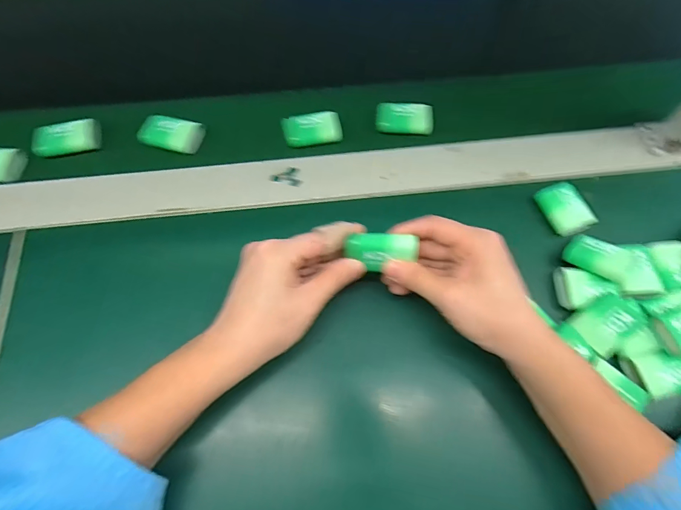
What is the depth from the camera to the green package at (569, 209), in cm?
35.4
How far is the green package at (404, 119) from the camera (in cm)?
39.7
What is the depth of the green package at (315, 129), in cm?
39.0
